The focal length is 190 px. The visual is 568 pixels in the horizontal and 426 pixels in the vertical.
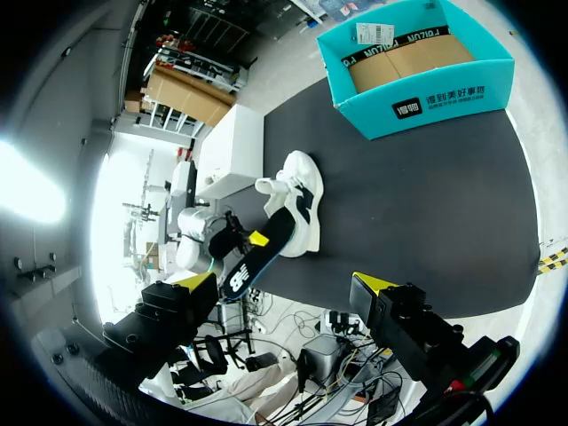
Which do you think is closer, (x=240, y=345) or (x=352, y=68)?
(x=352, y=68)

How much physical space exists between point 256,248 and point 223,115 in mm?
3651

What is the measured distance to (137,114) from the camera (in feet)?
11.49

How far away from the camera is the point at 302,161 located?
0.49 metres

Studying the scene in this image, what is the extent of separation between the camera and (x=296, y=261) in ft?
1.73

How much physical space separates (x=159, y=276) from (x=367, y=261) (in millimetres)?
4488

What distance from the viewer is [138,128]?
3605 mm

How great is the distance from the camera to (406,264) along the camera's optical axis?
31.3 centimetres

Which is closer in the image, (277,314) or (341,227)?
(341,227)

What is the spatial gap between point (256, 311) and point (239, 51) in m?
5.65

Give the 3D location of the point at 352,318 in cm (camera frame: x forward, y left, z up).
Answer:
(95.8, -41.2, -66.6)

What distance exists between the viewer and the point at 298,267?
521mm

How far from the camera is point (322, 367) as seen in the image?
82.1 cm

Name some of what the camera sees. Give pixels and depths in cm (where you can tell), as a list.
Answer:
- teal shoebox [444,98]
- insole [253,261]: 37.2 cm

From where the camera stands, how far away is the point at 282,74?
2.07 metres

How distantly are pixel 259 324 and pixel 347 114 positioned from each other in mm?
2055

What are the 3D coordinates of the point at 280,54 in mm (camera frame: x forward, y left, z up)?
(2222, 86, 2440)

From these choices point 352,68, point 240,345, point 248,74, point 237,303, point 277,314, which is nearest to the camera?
point 352,68
